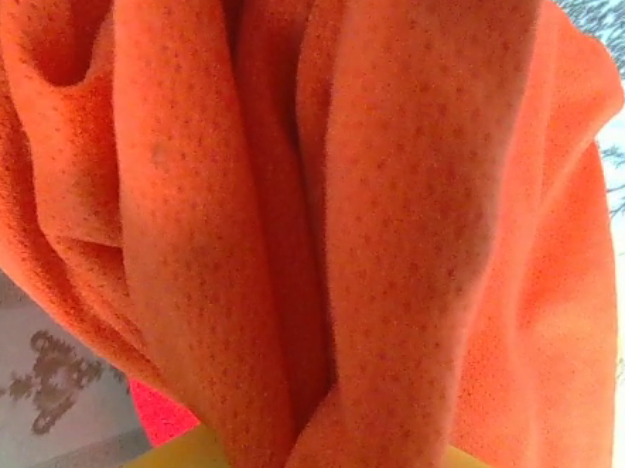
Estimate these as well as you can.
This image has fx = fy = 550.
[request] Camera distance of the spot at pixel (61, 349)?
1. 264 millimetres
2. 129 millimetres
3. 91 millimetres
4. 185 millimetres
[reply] 1
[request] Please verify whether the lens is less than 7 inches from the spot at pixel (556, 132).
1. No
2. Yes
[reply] 2
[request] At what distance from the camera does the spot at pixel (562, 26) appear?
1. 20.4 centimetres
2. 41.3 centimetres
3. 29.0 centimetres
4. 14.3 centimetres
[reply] 4
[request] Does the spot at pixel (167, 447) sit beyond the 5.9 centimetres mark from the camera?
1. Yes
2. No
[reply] 1
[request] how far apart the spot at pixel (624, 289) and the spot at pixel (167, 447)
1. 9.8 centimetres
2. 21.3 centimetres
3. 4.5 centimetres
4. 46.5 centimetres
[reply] 2
